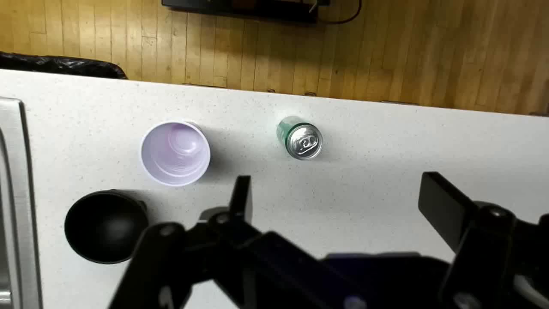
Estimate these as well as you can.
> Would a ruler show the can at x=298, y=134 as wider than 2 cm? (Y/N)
Y
